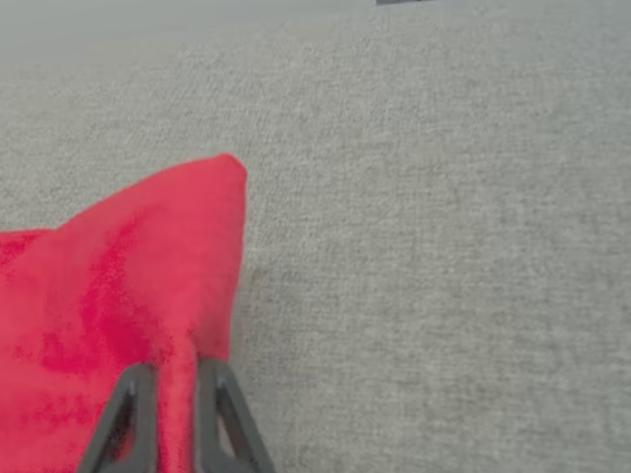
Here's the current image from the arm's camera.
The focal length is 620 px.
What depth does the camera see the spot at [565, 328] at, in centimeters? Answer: 14.9 centimeters
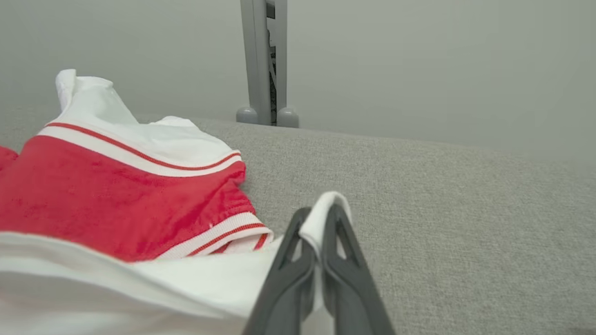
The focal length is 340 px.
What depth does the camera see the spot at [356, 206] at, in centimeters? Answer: 23.2 centimeters
